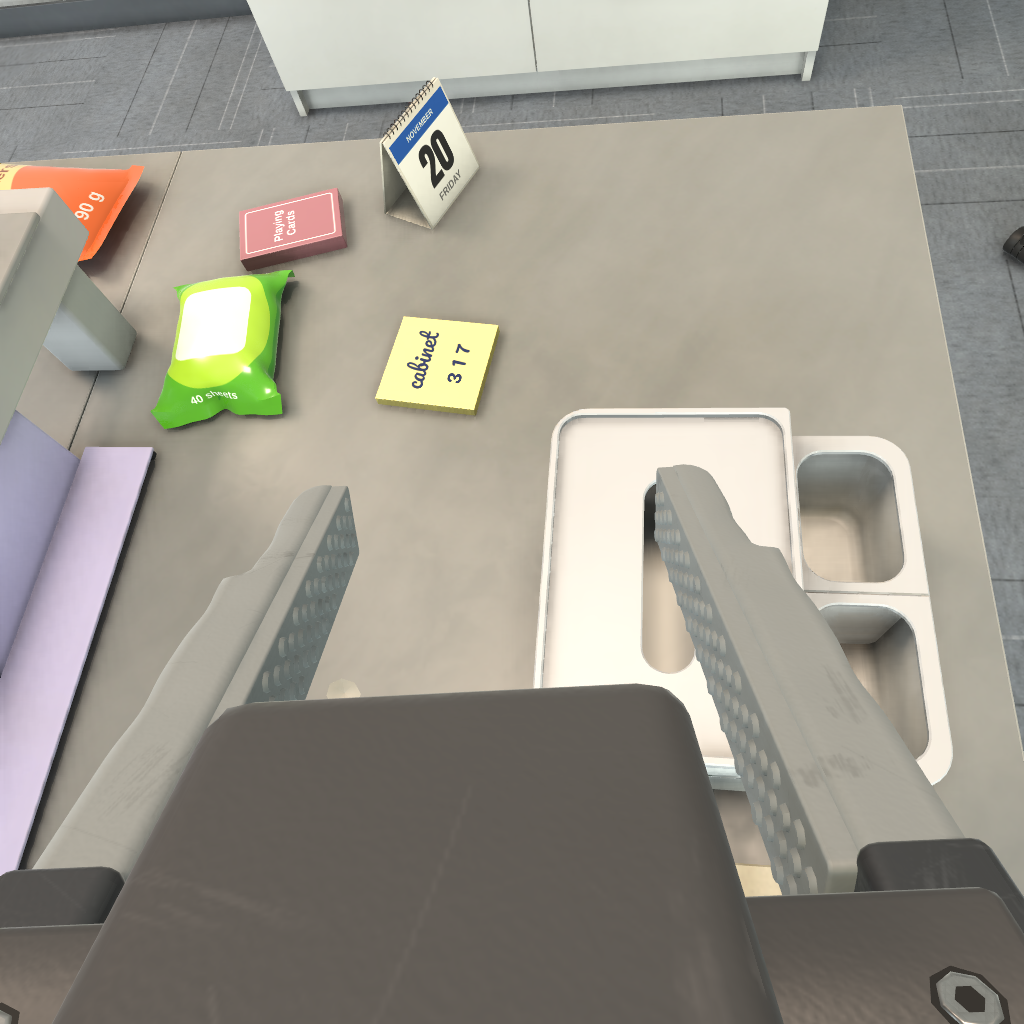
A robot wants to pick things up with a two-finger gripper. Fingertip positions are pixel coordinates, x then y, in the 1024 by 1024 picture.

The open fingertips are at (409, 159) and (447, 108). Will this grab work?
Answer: No

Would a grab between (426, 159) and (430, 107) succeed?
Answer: No

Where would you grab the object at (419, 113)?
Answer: [[371, 168], [464, 112]]

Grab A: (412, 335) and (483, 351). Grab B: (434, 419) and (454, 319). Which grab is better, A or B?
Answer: B

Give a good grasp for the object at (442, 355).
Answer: [[383, 360], [497, 372]]

